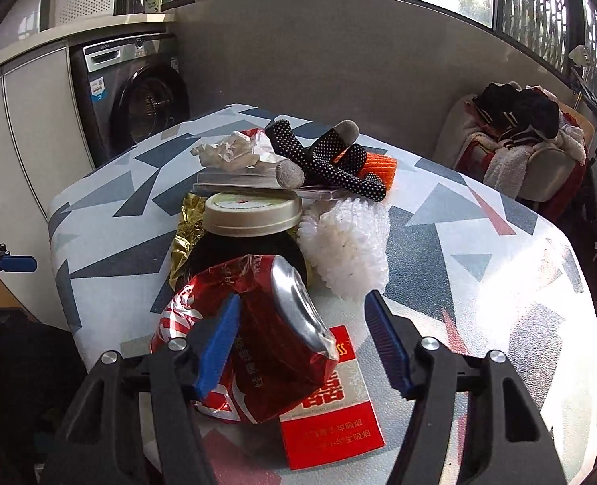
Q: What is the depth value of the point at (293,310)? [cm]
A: 10.7 centimetres
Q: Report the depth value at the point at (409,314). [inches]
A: 7.5 inches
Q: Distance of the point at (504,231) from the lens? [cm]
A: 27.2 centimetres
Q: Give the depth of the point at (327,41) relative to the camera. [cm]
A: 81.2 centimetres
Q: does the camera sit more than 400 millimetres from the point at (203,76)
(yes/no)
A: yes
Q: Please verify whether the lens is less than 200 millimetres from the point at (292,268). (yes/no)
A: yes
